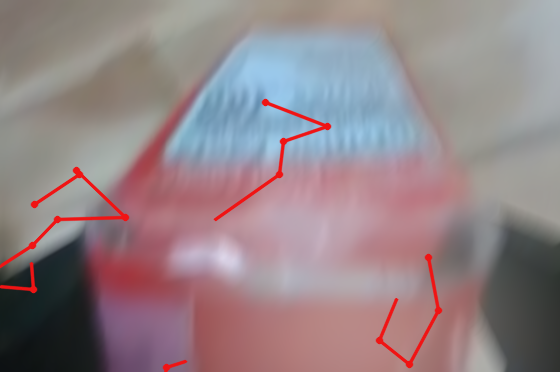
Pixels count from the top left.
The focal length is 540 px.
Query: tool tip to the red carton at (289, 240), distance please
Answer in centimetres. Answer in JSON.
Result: {"result_cm": 5.7}
